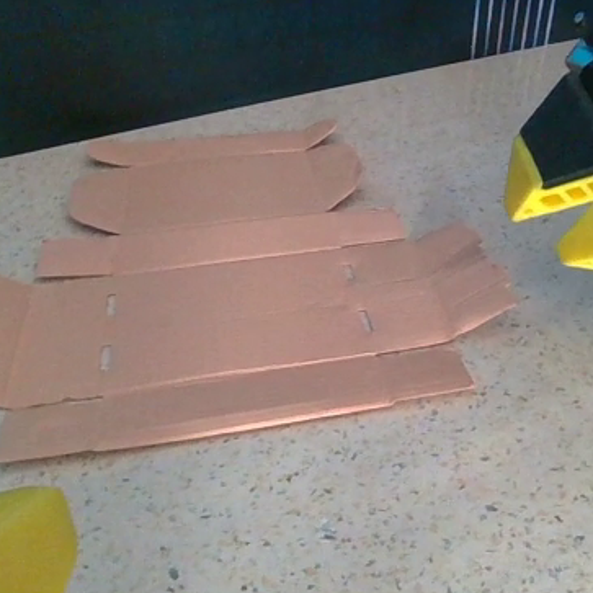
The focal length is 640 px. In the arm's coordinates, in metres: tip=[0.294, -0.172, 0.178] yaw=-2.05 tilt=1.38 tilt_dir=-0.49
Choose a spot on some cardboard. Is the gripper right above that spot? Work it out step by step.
Cardboard: at (175, 193)
Spot straight below the gripper: below the image
Error right in the image: about -0.152 m
Error up in the image: about 0.366 m
Image right, in the arm's axes = (cos(yaw), sin(yaw)) = (cos(-2.05), sin(-2.05)) = (-0.461, -0.887)
Image up, in the arm's axes = (-sin(yaw), cos(yaw)) = (0.887, -0.461)
Move = error right * image right + error up * image up = -0.152 * (-0.461, -0.887) + 0.366 * (0.887, -0.461) = (0.395, -0.034) m
Target = tip + move = (0.294, -0.172) + (0.395, -0.034) = (0.689, -0.206) m
Length of the move = sqrt(0.395^2 + (-0.034)^2) = 0.396 m
Lined up (within 0.02 m)? 0.396 >= 0.02, so no
